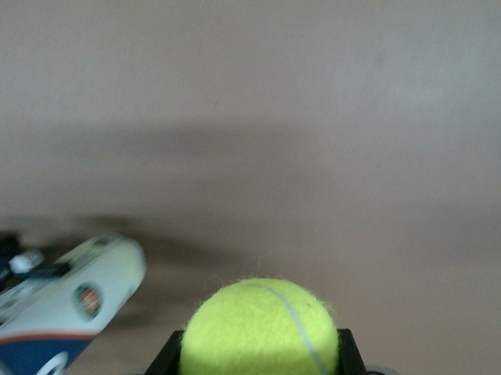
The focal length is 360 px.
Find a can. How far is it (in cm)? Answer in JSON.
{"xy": [59, 314], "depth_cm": 25.9}
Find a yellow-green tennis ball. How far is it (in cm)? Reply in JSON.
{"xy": [260, 355], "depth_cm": 11.7}
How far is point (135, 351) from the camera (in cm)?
43.0
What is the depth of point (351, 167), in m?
0.36
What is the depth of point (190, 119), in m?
0.35
